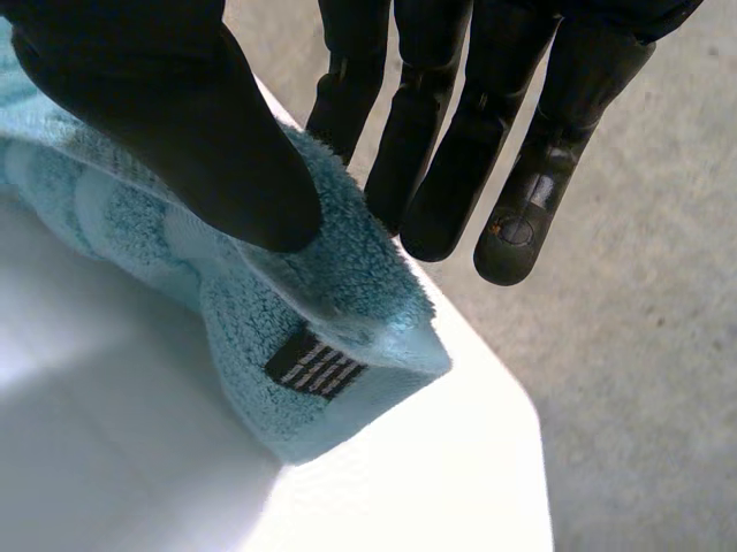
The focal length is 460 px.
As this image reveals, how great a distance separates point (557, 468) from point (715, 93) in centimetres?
56.6

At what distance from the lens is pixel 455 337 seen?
0.619 metres

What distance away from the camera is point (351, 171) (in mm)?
702

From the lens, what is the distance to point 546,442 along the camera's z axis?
70.7cm

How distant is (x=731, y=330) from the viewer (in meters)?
0.597

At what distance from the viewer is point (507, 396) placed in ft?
1.997

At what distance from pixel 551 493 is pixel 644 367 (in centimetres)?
25.6

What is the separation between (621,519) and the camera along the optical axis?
69.9 centimetres

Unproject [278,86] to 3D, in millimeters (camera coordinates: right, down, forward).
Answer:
(-134, -288, 701)

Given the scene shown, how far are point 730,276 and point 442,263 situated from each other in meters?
0.375

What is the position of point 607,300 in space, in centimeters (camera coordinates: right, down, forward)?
(34.1, 4.0, 63.4)

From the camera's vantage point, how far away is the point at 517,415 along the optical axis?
59.0 centimetres

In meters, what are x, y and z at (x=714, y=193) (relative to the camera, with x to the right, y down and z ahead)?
(0.442, -0.099, 0.567)

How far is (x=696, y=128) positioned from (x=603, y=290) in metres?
0.231

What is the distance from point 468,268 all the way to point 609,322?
0.212 metres

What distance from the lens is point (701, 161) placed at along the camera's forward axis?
0.563m

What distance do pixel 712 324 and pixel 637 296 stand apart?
0.099 meters

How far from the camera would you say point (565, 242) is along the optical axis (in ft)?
2.074
